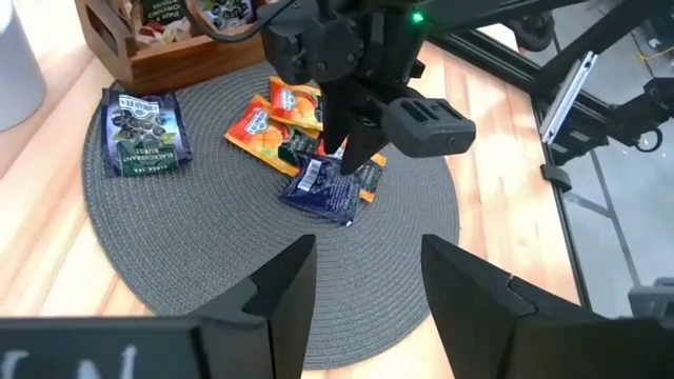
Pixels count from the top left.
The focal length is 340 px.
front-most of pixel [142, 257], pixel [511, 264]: Pixel [142, 257].
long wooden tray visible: Yes.
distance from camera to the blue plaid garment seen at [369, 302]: Not found.
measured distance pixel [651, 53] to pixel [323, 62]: 200.9 inches.
